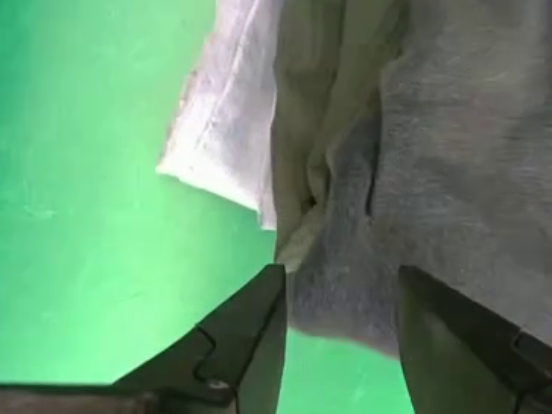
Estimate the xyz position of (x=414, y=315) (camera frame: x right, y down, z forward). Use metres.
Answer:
(0.025, 0.020, 0.090)

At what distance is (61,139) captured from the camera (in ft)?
0.852

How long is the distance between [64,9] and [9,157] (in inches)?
3.23

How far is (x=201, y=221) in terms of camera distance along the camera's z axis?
270 mm

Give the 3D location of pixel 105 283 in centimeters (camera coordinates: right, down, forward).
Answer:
(-9.5, 4.3, 27.4)

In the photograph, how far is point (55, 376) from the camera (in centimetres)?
28.2

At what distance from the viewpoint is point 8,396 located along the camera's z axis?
0.117 feet

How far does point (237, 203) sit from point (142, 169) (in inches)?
2.15

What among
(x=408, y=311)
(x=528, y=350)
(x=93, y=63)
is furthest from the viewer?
(x=93, y=63)

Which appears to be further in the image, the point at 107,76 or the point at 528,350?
the point at 107,76

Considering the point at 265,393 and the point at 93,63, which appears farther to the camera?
the point at 93,63

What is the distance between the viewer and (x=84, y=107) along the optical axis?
0.257 meters

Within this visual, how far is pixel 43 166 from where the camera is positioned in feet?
0.859

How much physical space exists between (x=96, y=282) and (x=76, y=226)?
0.109 ft

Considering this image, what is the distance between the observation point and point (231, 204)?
0.268 metres

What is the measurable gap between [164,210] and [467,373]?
8.61 inches

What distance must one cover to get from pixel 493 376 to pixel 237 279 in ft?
0.725

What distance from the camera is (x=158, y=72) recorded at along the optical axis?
256 mm

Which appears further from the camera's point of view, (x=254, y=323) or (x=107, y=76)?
(x=107, y=76)

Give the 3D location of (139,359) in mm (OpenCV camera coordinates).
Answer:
(-78, 87, 283)

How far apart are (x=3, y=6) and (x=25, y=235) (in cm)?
11.8

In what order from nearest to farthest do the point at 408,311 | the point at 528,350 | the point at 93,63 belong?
the point at 528,350 → the point at 408,311 → the point at 93,63

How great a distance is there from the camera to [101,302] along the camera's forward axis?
0.905ft
